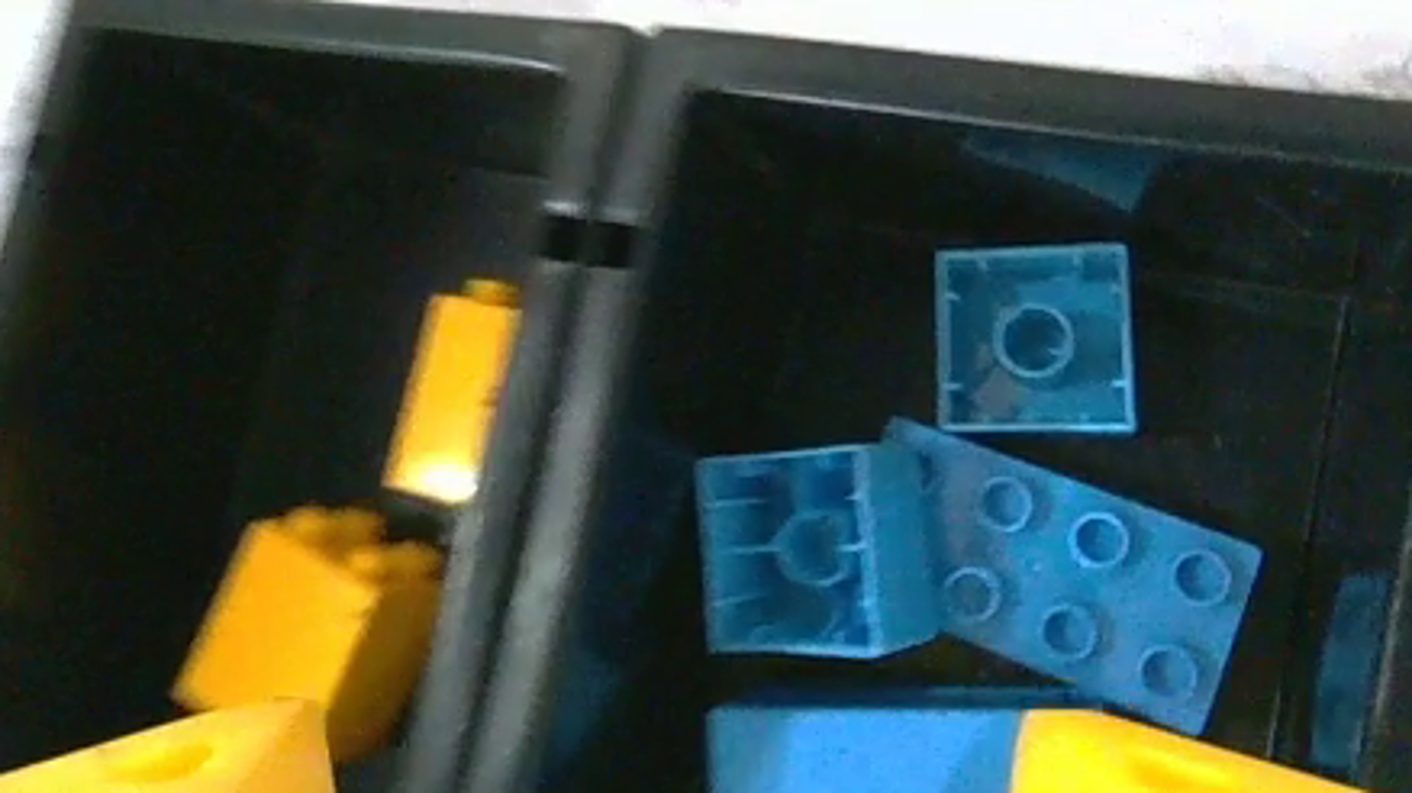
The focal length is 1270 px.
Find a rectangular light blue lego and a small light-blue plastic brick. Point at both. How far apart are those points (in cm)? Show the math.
Rectangular light blue lego: at (810, 536), depth ~ 21.2 cm
Small light-blue plastic brick: at (1097, 591), depth ~ 20.7 cm
Difference in the image plane ~ 4.7 cm
Depth difference = 21.2 - 20.7 = 0.5 cm
Straight-line distance = sqrt(difference in the image plane**2 + depth difference**2) = sqrt(4.7**2 + 0.5**2) = 4.7 cm
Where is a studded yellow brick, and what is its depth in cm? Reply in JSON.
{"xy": [323, 610], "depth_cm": 24.5}
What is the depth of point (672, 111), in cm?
18.9
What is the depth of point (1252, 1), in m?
0.240
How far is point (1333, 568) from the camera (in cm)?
19.2
